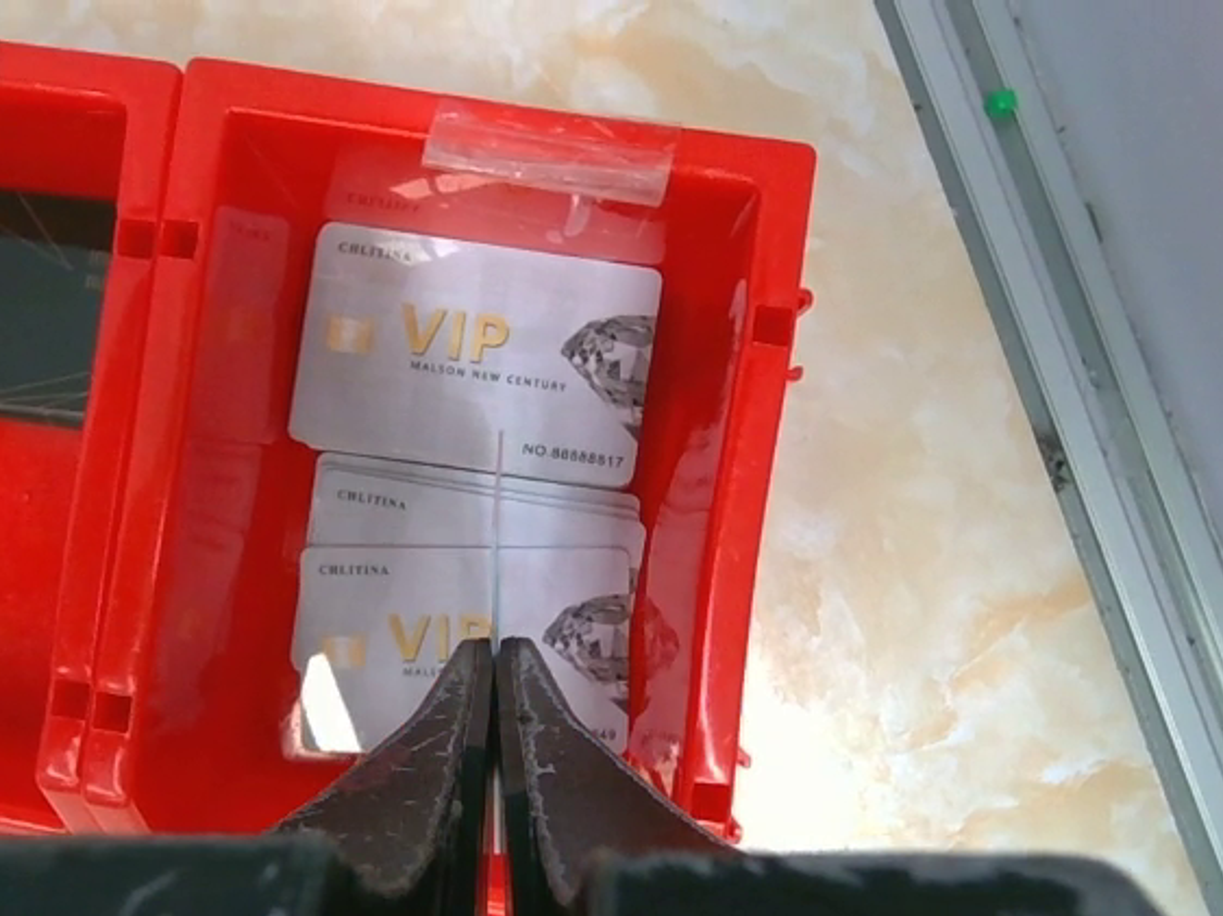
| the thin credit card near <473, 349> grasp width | 0.054 meters. |
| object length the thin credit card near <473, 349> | 0.086 meters. |
